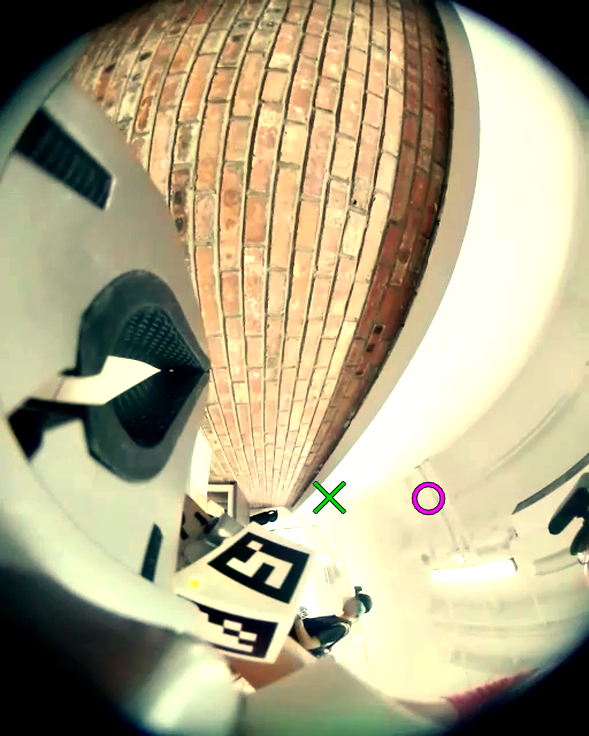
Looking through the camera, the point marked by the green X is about 1.742 meters away.
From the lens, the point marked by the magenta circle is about 1.724 meters away.
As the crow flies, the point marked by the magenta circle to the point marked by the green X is 1.487 meters.
